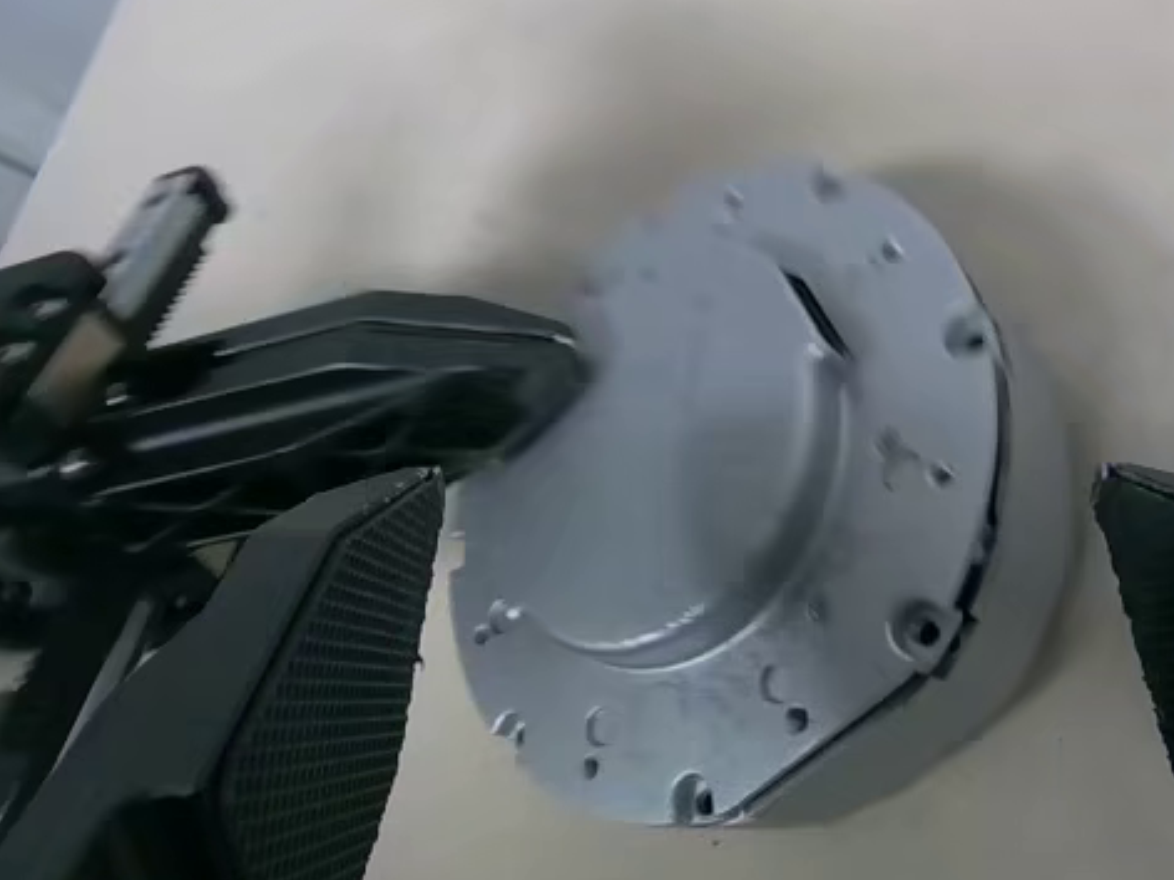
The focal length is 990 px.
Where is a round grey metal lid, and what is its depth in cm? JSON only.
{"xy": [727, 555], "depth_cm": 12.2}
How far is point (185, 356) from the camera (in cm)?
15.2
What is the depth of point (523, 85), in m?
0.257
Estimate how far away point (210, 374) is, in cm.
14.7
